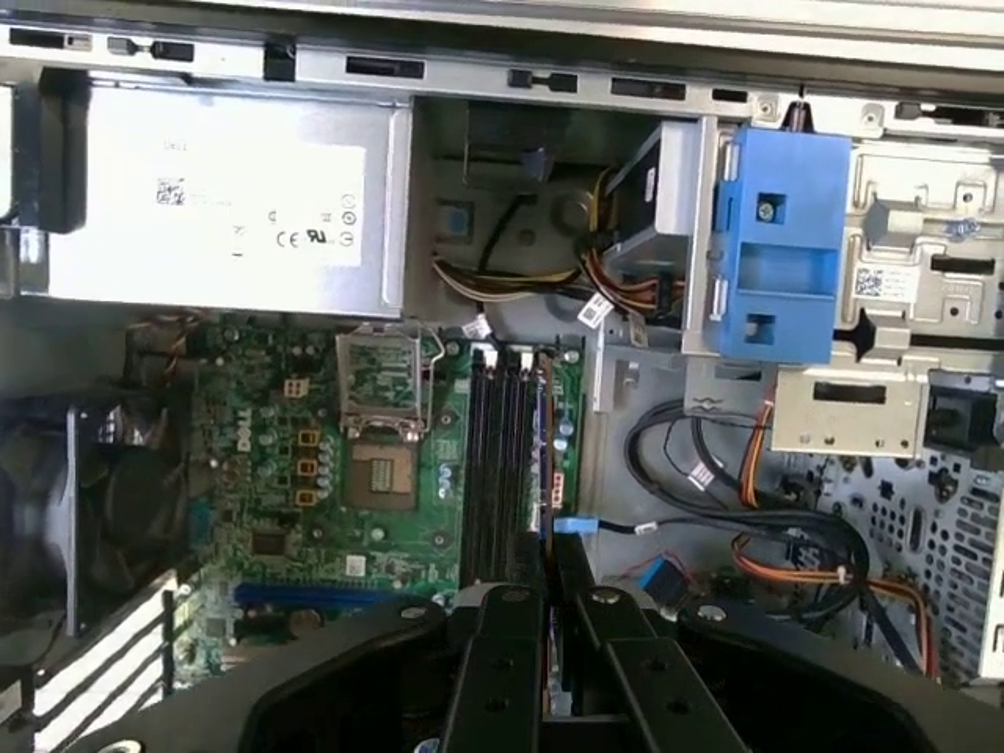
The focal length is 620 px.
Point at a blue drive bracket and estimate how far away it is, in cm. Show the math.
Pixel: (782, 207)
Endpoints: (765, 361), (788, 132)
Apparent size = √((788 − 765)² + (361 − 132)²) = 230 px
Actual size ≈ 8.1 cm
Distance from the camera = focal length × actual size ÷ apparent size = 620 × 8.1 ÷ 230 = 21.8 cm
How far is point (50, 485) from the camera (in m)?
0.235
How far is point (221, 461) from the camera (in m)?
0.370
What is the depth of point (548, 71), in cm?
21.4
